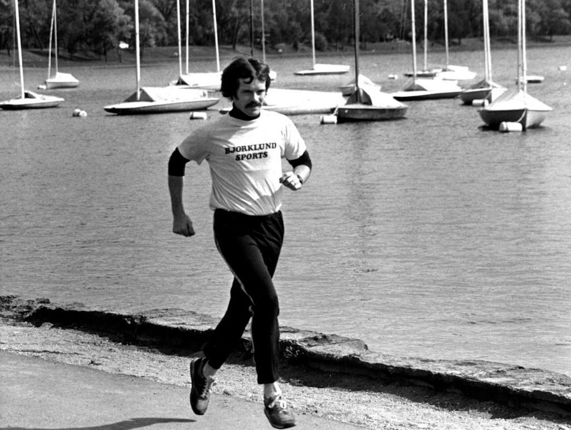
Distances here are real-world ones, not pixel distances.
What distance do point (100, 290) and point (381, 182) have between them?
1154 cm

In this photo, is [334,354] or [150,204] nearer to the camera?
[334,354]

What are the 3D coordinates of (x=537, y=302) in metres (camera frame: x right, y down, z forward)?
(2.34, 0.81, 10.31)

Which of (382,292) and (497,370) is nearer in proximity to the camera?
(497,370)

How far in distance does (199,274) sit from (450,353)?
14.9 feet

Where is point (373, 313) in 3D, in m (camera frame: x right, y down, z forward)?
(0.78, 0.87, 9.81)

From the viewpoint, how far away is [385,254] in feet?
43.8

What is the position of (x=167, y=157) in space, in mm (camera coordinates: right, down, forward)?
(-3098, -1499, 29234)

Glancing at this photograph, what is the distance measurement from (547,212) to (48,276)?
806 centimetres

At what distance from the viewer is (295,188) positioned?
17.4 ft

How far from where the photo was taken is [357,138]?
34.9m

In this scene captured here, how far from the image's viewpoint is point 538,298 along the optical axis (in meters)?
10.5

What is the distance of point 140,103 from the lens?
48406mm

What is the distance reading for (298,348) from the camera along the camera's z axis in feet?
21.5

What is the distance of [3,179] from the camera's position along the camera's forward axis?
24859 millimetres

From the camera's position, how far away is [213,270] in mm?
12422

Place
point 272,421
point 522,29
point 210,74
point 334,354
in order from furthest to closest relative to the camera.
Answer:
point 210,74 > point 522,29 > point 334,354 > point 272,421

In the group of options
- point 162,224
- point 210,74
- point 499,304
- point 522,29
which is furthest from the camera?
point 210,74

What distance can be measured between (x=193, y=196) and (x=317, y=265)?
27.0 ft

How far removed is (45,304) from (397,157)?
1998cm

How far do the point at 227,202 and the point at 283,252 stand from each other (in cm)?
826

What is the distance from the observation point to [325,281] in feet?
38.0

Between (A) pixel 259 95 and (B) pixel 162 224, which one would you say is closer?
(A) pixel 259 95
